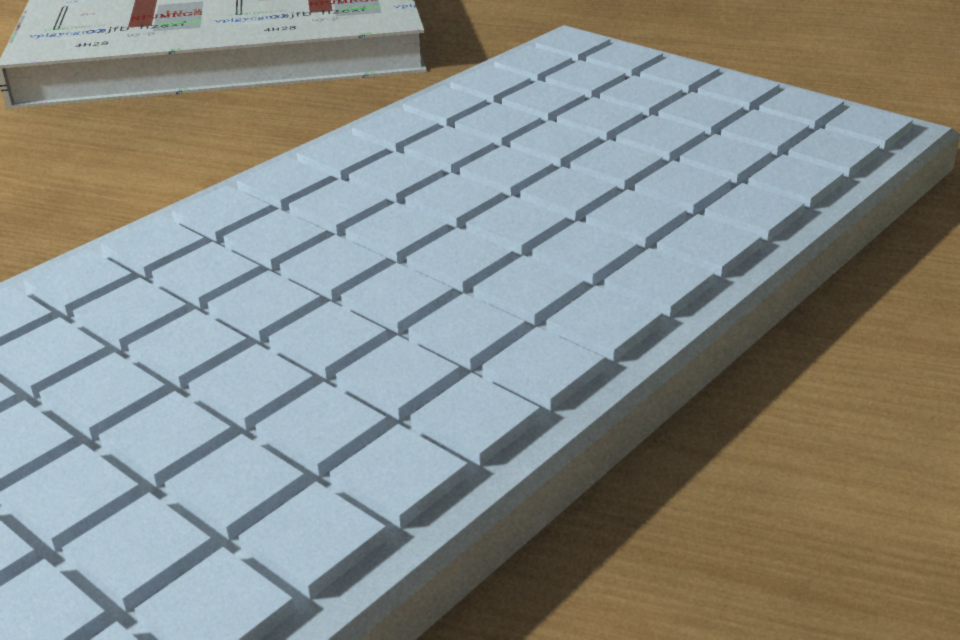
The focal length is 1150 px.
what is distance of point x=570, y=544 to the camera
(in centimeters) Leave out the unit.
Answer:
19.7
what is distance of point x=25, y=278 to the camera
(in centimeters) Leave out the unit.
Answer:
24.2
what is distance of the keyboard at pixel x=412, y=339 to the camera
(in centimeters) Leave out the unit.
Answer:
22.4
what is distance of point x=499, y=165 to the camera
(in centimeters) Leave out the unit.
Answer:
27.9
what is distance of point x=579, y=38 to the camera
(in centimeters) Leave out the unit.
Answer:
34.8
